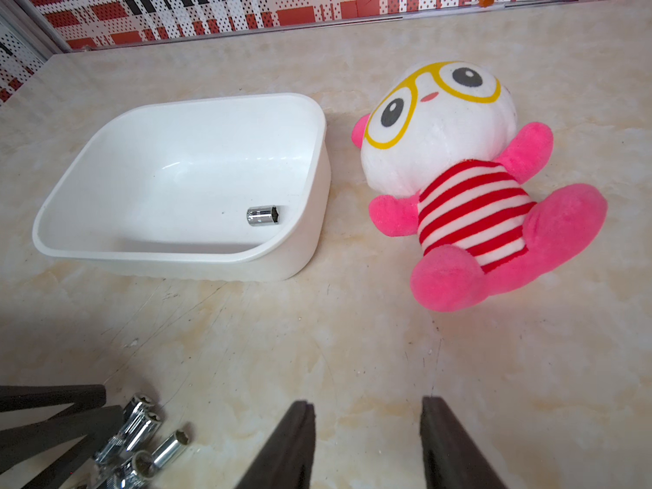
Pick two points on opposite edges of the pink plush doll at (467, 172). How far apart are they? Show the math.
Actual size ≈ 17.1 cm
Edges: (410, 69), (529, 282)
Apparent size = √((529 - 410)² + (282 - 69)²) = 244 px
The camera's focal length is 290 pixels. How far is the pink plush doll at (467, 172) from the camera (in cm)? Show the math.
Distance from the camera = focal length × actual size / apparent size = 290 × 17.1 / 244 = 20.3 cm
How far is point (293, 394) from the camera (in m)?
0.22
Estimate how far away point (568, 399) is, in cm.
18.9
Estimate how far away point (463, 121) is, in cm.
19.4
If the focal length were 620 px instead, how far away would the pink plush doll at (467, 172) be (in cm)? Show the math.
Distance from the camera = focal length × actual size / apparent size = 620 × 17.1 / 244 = 43.5 cm
